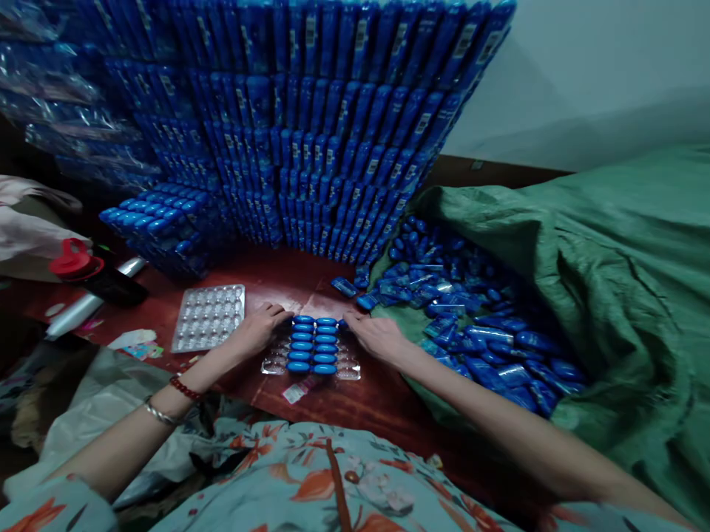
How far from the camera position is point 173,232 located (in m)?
0.362

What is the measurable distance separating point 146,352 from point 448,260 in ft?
2.217

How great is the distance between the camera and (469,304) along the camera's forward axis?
52.2 centimetres

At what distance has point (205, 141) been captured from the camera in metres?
0.354

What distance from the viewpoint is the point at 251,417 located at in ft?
1.324

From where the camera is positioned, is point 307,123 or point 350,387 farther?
point 350,387

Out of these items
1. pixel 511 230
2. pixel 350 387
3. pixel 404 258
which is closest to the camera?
pixel 350 387

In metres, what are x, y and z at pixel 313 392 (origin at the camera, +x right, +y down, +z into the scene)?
(-0.073, 0.285, 0.388)

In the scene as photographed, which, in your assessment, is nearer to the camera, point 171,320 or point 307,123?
point 307,123

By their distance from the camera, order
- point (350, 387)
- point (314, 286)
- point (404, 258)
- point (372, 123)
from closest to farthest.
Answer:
1. point (372, 123)
2. point (350, 387)
3. point (314, 286)
4. point (404, 258)

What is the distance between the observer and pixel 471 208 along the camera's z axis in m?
0.504

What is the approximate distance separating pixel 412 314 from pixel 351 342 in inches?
6.17

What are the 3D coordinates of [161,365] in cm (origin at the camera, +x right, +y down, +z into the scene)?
(-34.7, 23.9, 36.6)

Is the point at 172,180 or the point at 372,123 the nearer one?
the point at 372,123

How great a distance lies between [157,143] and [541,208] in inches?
26.28

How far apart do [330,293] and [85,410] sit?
63.4 cm

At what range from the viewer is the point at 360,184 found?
383 mm

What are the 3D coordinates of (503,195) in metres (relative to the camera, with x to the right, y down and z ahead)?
(0.266, -0.171, 0.482)

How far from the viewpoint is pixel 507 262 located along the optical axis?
509mm

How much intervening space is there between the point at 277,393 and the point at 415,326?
1.004 ft

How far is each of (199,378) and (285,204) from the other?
416 mm

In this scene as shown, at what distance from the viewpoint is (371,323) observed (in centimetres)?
37.5

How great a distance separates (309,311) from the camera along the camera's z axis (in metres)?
0.490
